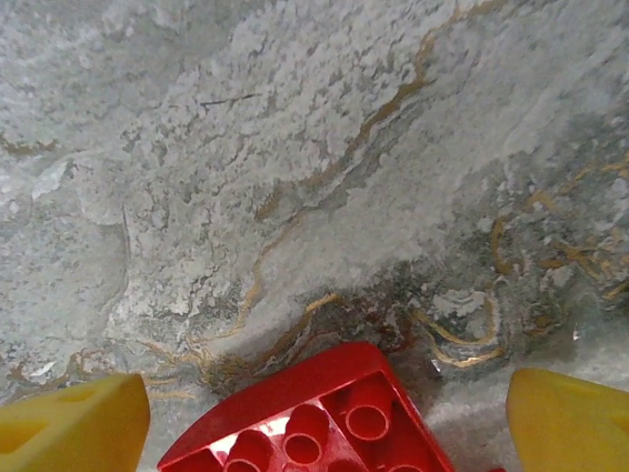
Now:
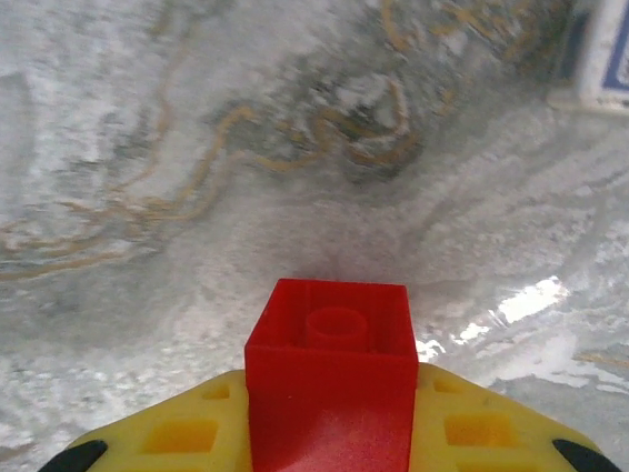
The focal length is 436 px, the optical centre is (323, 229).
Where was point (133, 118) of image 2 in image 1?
[225, 283]
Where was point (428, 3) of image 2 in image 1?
[539, 238]
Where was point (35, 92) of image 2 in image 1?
[132, 244]
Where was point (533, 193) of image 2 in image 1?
hidden
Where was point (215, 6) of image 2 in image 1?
[324, 202]
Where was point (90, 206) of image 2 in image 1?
[170, 350]
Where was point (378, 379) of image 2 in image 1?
moved
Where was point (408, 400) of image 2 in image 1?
on the gripper
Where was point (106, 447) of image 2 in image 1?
on the gripper
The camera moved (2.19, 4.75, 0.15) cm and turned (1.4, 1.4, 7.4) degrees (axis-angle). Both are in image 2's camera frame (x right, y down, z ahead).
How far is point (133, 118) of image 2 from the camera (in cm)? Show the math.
Same point in image 1: (225, 283)
Lens distortion: small
Without the rotation = (225, 283) rotated by (-1.4, -1.4, -7.4) degrees = (222, 307)
Shift in y = 307 - 118 = 189 px
Pixels from centre = 307 - 229 = 78 px
Depth = (focal length * move down - pixels from centre * move ahead) / shift = (436 * 4.75 - 78 * 0.15) / 189 = (2071 - 11.7) / 189 = 2059.3 / 189 = 10.9 cm
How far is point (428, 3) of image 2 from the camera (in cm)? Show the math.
Same point in image 1: (539, 238)
Lens distortion: small
Without the rotation = (539, 238) rotated by (-1.4, -1.4, -7.4) degrees = (526, 222)
Shift in y = 222 - 3 = 219 px
Pixels from centre = 222 - 229 = -7 px
Depth = (focal length * move down - pixels from centre * move ahead) / shift = (436 * 4.75 - (-7) * 0.15) / 219 = (2071 - (-1.05)) / 219 = 2072.05 / 219 = 9.5 cm
